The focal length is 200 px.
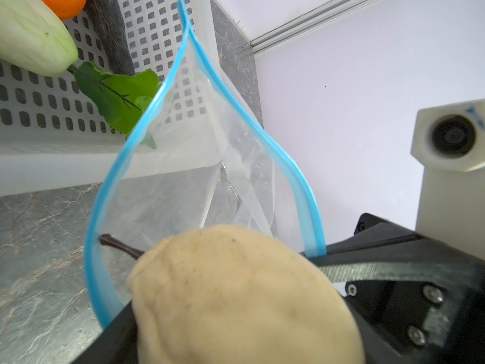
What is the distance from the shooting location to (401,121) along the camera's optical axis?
1.822ft

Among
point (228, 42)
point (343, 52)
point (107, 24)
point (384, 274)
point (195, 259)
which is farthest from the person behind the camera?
point (343, 52)

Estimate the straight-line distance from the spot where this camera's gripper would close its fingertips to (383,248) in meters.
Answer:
0.081

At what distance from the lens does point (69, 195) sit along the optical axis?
0.170 meters

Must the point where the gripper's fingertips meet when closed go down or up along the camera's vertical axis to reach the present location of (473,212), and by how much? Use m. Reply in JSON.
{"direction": "up", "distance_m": 0.034}

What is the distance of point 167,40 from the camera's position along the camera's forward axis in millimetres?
193

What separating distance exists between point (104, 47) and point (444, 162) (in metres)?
0.289

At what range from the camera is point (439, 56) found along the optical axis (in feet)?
1.683

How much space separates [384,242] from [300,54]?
0.661m

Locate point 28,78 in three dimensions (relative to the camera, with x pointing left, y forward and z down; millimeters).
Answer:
(164, 149, -74)

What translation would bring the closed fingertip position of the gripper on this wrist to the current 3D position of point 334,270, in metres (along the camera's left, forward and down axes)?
(-0.048, 0.005, -0.010)

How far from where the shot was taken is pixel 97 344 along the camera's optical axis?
60mm

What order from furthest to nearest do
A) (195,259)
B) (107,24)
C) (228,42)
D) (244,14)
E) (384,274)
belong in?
(244,14)
(228,42)
(107,24)
(384,274)
(195,259)

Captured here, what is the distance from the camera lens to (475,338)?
99 millimetres

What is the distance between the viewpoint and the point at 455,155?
113mm

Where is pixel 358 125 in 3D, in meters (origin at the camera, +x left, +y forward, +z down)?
(-0.325, 0.595, -0.150)

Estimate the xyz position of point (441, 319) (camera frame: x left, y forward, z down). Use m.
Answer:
(-0.092, 0.100, 0.060)

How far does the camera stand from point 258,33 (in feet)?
2.090

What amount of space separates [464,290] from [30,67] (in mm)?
273

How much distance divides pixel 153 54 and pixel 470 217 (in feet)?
0.866

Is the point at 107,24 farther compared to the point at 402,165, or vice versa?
the point at 402,165

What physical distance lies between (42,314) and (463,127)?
0.290 metres

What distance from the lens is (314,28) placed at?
2.004 feet

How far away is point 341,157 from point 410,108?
191mm

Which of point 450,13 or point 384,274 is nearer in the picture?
point 384,274

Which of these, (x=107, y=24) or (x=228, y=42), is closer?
(x=107, y=24)

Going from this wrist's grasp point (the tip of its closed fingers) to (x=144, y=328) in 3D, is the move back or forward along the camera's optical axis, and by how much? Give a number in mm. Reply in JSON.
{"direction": "back", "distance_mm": 33}
